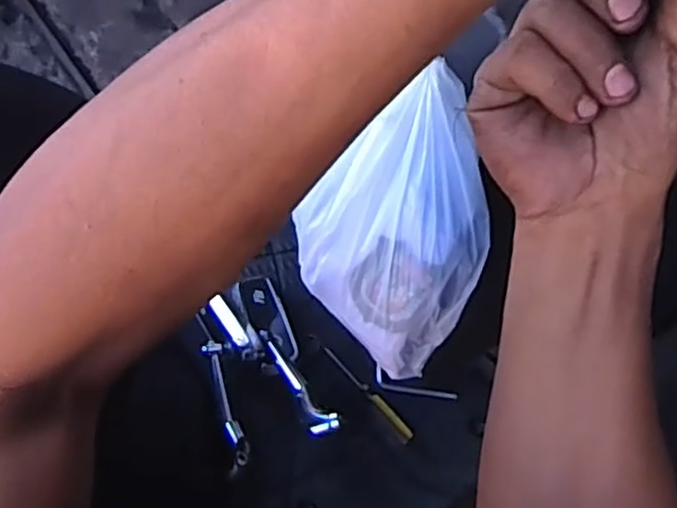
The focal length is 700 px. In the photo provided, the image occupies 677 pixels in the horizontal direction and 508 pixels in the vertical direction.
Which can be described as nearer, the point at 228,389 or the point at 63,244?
the point at 63,244

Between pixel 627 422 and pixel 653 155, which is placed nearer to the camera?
pixel 653 155

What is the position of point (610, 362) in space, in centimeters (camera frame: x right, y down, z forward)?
(11.9, 4.7, 31.2)

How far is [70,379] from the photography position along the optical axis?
0.803ft

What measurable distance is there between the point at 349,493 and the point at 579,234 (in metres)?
0.391

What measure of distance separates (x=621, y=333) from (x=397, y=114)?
198 mm

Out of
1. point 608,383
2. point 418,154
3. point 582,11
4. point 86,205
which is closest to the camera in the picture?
point 86,205

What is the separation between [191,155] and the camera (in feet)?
0.699

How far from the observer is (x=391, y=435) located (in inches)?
25.04

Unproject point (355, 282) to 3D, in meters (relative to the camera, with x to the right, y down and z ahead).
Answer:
(0.012, 0.020, 0.492)

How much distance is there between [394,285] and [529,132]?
0.661 ft

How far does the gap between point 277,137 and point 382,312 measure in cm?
29.0

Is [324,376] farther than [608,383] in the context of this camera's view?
Yes

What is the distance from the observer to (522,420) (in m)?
0.328

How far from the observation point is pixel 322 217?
501 mm

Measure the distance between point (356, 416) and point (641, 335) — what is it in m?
0.361

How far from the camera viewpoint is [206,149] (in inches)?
8.39

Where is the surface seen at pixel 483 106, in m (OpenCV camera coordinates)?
(0.060, -0.062, 0.294)

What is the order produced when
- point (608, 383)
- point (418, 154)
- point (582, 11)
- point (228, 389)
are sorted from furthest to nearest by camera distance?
point (228, 389), point (418, 154), point (608, 383), point (582, 11)

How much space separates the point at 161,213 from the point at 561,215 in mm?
171

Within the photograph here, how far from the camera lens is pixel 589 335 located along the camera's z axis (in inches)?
12.23

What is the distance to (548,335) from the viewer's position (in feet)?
1.037

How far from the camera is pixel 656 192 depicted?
0.294 meters
